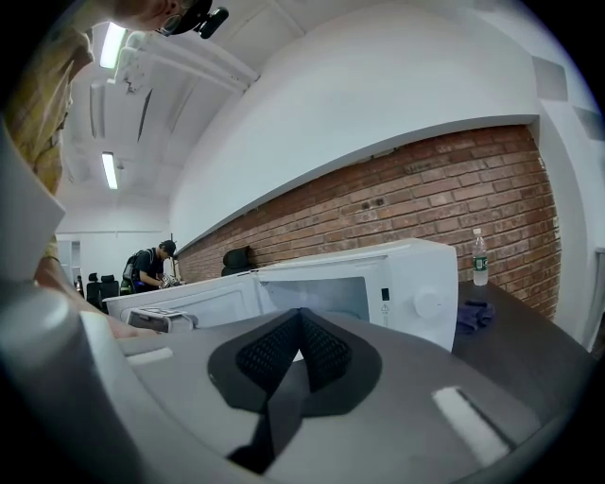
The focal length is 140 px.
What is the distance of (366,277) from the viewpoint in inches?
9.24

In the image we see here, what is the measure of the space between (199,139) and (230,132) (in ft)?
4.117

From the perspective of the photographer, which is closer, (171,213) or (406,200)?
(406,200)

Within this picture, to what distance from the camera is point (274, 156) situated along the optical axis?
82.9 centimetres

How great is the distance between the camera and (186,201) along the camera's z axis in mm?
1975

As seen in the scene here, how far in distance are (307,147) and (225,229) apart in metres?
1.207

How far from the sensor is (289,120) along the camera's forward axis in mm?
752

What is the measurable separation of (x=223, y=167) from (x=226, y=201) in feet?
1.242

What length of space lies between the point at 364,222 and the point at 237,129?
1393 mm

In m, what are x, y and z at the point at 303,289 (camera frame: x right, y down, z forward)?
(0.004, 0.211, 0.586)

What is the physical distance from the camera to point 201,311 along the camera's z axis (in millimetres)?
268

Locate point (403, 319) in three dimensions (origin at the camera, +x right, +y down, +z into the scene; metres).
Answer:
(0.158, 0.125, 0.181)

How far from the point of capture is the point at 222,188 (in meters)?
1.207

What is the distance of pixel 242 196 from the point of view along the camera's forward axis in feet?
3.365

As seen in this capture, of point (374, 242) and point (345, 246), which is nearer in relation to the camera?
point (374, 242)

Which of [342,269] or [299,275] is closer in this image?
[342,269]

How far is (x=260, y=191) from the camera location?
90.9cm

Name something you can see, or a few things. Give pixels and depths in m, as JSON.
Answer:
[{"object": "microwave", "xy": [396, 285], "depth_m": 0.189}]
